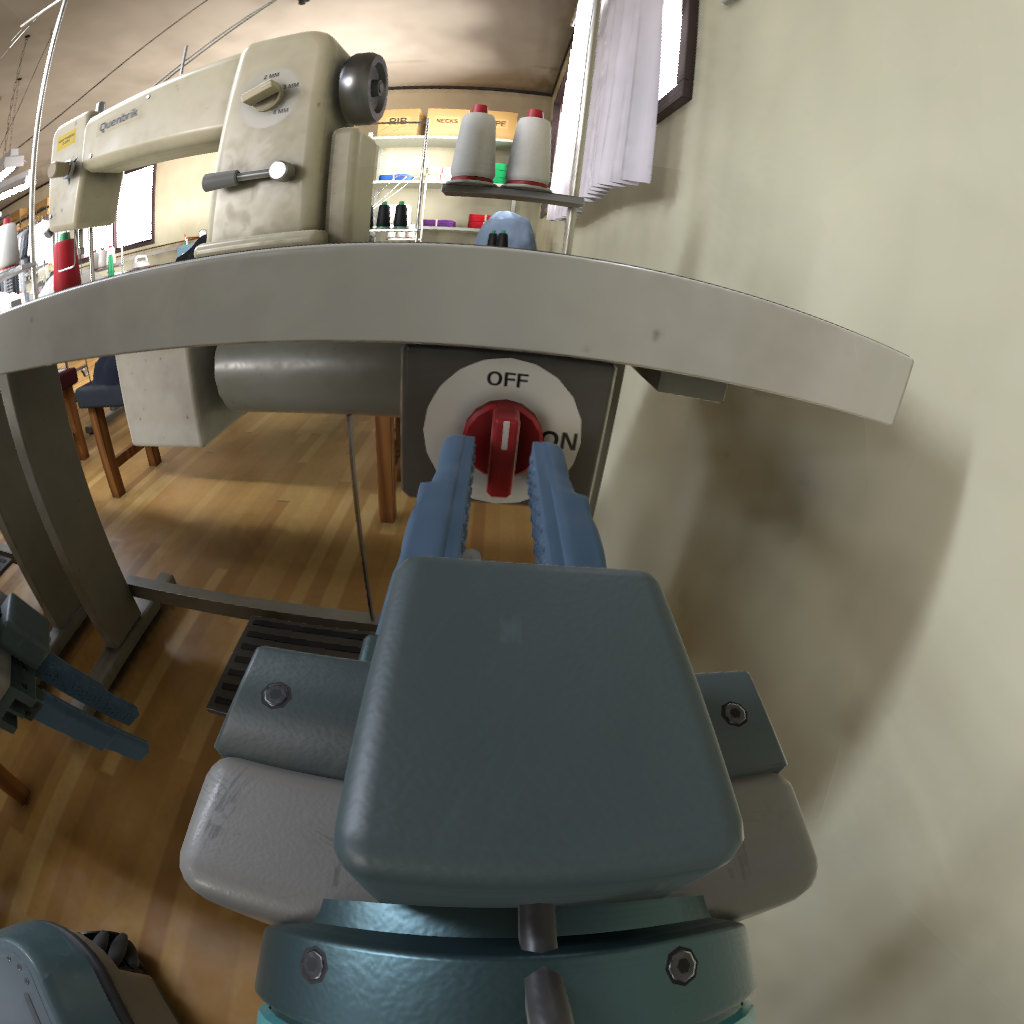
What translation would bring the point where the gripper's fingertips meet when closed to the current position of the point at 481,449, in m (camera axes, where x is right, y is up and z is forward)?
(-0.009, 0.006, 0.018)

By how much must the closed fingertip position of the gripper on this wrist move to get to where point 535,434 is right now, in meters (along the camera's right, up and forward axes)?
(0.013, 0.012, 0.015)

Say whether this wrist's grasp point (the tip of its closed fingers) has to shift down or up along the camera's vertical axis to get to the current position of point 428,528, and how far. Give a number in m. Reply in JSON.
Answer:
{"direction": "down", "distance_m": 0.024}

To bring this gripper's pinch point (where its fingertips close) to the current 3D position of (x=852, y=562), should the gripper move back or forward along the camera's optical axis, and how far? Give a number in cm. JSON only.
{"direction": "forward", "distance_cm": 12.1}

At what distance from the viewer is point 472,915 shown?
2.8 cm

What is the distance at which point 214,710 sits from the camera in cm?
55.6

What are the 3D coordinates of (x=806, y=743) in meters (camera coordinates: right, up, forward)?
(0.257, -0.202, 0.301)

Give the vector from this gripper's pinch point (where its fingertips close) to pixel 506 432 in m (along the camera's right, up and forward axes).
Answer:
(0.002, 0.009, -0.004)

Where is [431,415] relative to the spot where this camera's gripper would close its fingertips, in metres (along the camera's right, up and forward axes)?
(-0.030, 0.021, 0.018)

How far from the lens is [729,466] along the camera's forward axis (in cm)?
50.2

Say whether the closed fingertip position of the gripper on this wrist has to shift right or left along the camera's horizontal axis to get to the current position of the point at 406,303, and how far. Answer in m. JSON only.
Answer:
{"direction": "left", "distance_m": 0.036}

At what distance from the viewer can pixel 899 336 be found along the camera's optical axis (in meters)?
0.23

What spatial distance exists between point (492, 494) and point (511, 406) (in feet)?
0.12

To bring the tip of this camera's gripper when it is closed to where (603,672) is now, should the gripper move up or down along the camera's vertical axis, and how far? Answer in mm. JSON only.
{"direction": "down", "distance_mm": 34}

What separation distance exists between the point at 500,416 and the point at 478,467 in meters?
0.03

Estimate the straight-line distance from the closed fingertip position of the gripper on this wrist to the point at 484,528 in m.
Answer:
1.15

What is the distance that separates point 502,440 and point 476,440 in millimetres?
22

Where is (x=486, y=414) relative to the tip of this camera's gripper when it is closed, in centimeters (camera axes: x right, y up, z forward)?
(-0.6, 1.9, 1.0)

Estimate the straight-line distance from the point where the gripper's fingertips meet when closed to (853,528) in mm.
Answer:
304

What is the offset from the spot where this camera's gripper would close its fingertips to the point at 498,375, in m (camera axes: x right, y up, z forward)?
(-0.002, 0.035, 0.009)
